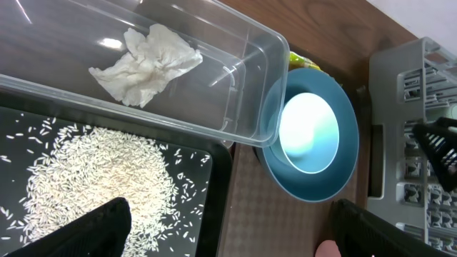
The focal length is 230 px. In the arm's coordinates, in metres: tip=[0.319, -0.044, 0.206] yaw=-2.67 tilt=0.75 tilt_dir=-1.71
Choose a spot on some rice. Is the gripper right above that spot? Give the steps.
Rice: pixel (103, 165)
Going straight down, the gripper lands at: (146, 176)
Gap right in the image ≈ -0.047 m
Gap up in the image ≈ 0.013 m
Image right, in the arm's axes = (cos(yaw), sin(yaw)) = (cos(-2.67), sin(-2.67)) = (-0.891, -0.454)
Image up, in the arm's axes = (-sin(yaw), cos(yaw)) = (0.454, -0.891)
Move = gap right · image right + gap up · image up = -0.047 · (-0.891, -0.454) + 0.013 · (0.454, -0.891) = (0.048, 0.010) m
Goal = tip + move = (0.319, -0.044) + (0.048, 0.010) = (0.367, -0.034) m
Length of the move = √(0.048² + 0.010²) = 0.049 m
Lined up (within 0.02 m)? 0.049 ≥ 0.02, so no
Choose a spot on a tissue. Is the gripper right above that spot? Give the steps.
Tissue: pixel (161, 57)
Going straight down, the gripper lands at: (146, 176)
Gap right in the image ≈ 0.003 m
Gap up in the image ≈ 0.139 m
Image right, in the arm's axes = (cos(yaw), sin(yaw)) = (cos(-2.67), sin(-2.67)) = (-0.891, -0.454)
Image up, in the arm's axes = (-sin(yaw), cos(yaw)) = (0.454, -0.891)
Move = gap right · image right + gap up · image up = 0.003 · (-0.891, -0.454) + 0.139 · (0.454, -0.891) = (0.060, -0.125) m
Goal = tip + move = (0.319, -0.044) + (0.060, -0.125) = (0.379, -0.169) m
Length of the move = √(0.060² + (-0.125)²) = 0.139 m
Lined up (within 0.02 m)? 0.139 ≥ 0.02, so no
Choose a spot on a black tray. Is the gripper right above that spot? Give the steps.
Black tray: pixel (38, 108)
Going straight down, the gripper lands at: (146, 176)
Gap right in the image ≈ -0.111 m
Gap up in the image ≈ 0.071 m
Image right, in the arm's axes = (cos(yaw), sin(yaw)) = (cos(-2.67), sin(-2.67)) = (-0.891, -0.454)
Image up, in the arm's axes = (-sin(yaw), cos(yaw)) = (0.454, -0.891)
Move = gap right · image right + gap up · image up = -0.111 · (-0.891, -0.454) + 0.071 · (0.454, -0.891) = (0.131, -0.013) m
Goal = tip + move = (0.319, -0.044) + (0.131, -0.013) = (0.450, -0.057) m
Length of the move = √(0.131² + (-0.013)²) = 0.132 m
Lined up (within 0.02 m)? 0.132 ≥ 0.02, so no
